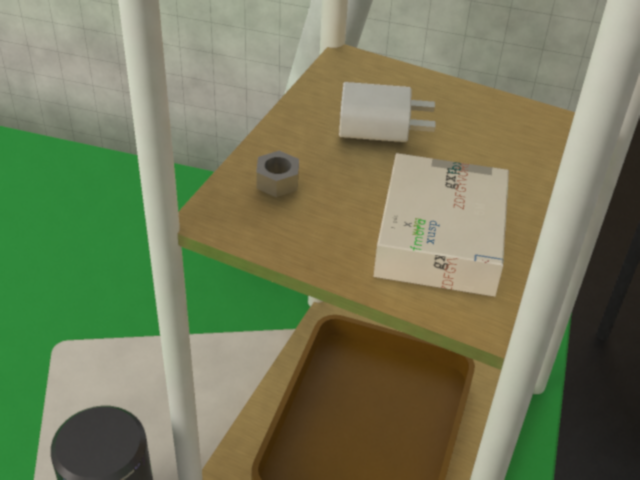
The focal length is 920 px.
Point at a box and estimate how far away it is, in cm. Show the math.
Pixel: (444, 225)
Edges: (383, 215), (504, 233)
Size in pixels = sqrt((504 - 383)**2 + (233 - 215)**2) = 122 px
Real size ~ 6.8 cm
Depth = focal length * real size / size in pixels = 920 * 6.8 / 122 = 51.3 cm
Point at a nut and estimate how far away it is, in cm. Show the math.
Pixel: (277, 173)
Edges: (256, 174), (298, 174)
Size in pixels = 298 - 256 = 42 px
Real size ~ 2.6 cm
Depth = focal length * real size / size in pixels = 920 * 2.6 / 42 = 57.0 cm
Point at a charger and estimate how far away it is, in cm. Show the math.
Pixel: (381, 112)
Edges: (386, 140), (390, 86)
Size in pixels = sqrt((390 - 386)**2 + (140 - 86)**2) = 54 px
Real size ~ 3.7 cm
Depth = focal length * real size / size in pixels = 920 * 3.7 / 54 = 63.0 cm
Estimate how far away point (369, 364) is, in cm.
83.8
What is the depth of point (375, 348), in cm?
85.2
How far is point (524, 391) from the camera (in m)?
0.483
